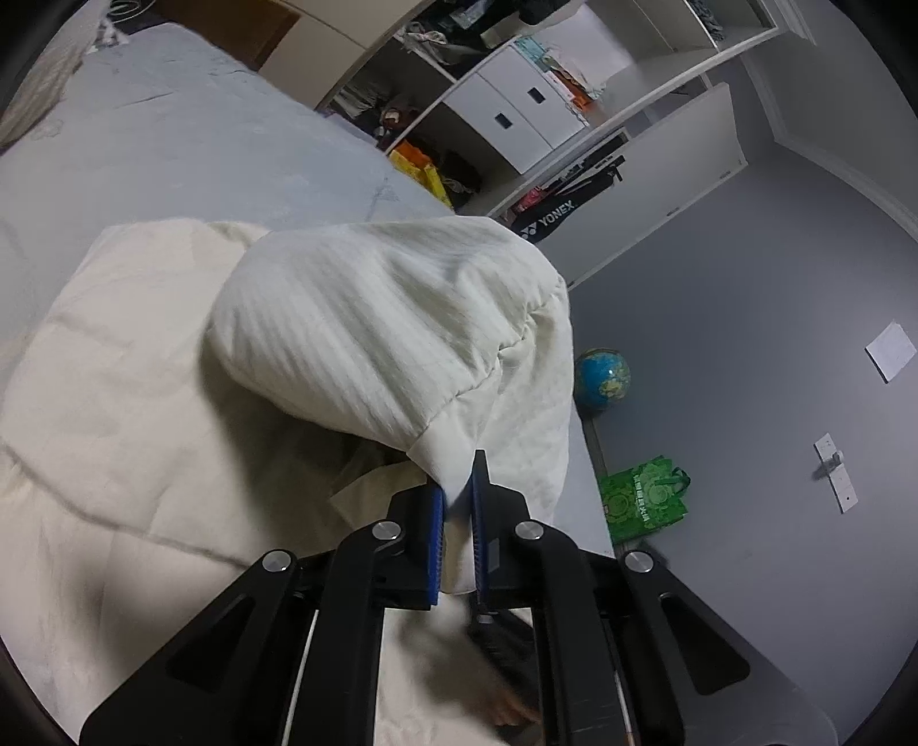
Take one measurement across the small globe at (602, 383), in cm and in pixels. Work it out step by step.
Physical size ≈ 29.9 cm
Edge pixels: (602, 348), (602, 411)
Apparent size = 411 − 348 = 63 px
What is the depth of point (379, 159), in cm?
77.9
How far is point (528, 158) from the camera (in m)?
1.319
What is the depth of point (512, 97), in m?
1.123
